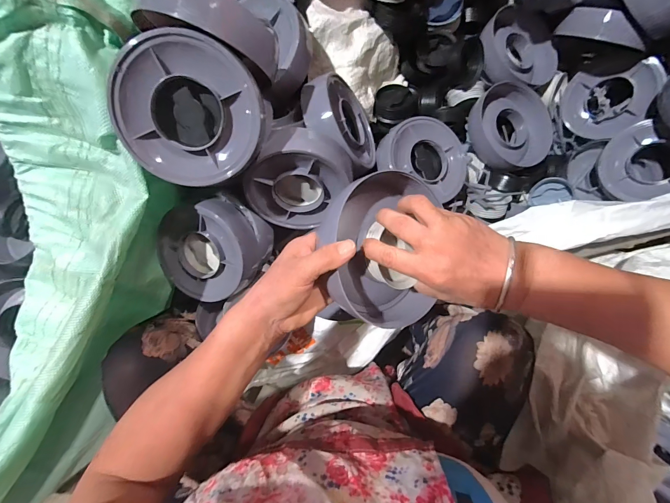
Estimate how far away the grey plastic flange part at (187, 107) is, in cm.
35.8
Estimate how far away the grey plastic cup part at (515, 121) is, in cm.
59.9
